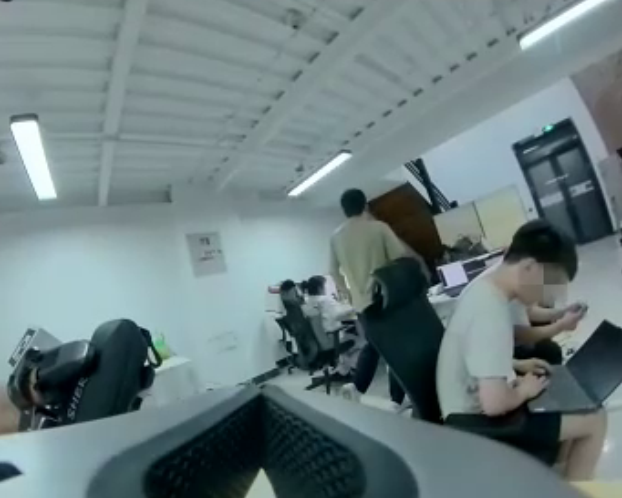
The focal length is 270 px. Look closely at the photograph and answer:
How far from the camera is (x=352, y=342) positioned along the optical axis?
8.831 ft

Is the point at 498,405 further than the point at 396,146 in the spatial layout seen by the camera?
No

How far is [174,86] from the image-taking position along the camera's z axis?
1.898 meters

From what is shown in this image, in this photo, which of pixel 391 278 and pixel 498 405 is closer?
pixel 498 405

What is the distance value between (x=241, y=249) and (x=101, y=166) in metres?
2.175

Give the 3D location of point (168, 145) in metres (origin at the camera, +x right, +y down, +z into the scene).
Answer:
(-1.518, -1.158, 2.625)

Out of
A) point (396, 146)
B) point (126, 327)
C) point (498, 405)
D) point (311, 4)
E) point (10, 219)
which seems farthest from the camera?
point (396, 146)

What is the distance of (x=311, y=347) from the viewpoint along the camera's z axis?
8.365 ft

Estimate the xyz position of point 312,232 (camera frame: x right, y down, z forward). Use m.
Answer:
(0.037, -0.296, 4.937)

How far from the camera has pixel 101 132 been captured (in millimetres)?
1987

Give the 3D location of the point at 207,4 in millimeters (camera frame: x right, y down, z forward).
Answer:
(-593, -1575, 1323)

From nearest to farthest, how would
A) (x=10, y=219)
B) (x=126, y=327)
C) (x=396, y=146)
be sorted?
1. (x=126, y=327)
2. (x=10, y=219)
3. (x=396, y=146)

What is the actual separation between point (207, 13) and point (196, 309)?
10.037 feet

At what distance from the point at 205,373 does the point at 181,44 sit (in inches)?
133.40

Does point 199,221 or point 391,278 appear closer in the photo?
point 391,278

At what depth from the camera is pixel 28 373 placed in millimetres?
174

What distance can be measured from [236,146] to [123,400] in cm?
336.4

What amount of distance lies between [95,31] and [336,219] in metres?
4.801

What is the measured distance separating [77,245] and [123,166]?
1.099 m

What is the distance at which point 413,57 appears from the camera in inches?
94.83

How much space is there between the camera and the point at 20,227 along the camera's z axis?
210.3 centimetres

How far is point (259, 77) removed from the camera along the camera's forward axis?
85.48 inches

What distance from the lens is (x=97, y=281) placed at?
8.390 ft
